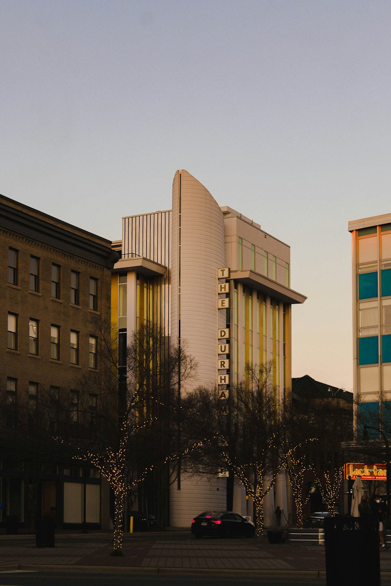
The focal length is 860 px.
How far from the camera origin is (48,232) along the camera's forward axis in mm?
56469

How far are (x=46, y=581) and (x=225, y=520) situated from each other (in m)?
28.1

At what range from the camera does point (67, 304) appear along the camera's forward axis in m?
58.0

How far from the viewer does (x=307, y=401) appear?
2302 inches

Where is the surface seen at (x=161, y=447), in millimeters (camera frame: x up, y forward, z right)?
(-8484, 47281, -1856)

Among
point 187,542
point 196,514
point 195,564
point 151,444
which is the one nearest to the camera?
point 195,564

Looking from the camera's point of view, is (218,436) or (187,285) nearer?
(218,436)

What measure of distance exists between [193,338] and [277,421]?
26.3 meters

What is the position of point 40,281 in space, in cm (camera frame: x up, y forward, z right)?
(77, 5591, -1006)

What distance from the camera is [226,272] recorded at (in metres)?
78.0

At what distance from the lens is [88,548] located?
32.8 metres

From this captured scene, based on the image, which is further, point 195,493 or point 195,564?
point 195,493

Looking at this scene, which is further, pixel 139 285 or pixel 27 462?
pixel 139 285

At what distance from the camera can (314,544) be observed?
38.0m

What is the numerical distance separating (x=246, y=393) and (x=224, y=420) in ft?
7.09

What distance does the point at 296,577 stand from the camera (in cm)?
2073

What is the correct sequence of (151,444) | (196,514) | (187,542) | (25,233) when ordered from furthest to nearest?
(196,514), (25,233), (151,444), (187,542)

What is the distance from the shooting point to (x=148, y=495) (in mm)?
76000

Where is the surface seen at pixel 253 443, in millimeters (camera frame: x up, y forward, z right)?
(-8396, 48125, 3243)

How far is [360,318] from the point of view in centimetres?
6519

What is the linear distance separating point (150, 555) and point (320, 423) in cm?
3047

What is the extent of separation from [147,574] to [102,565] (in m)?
2.43

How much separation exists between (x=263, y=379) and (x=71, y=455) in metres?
24.4
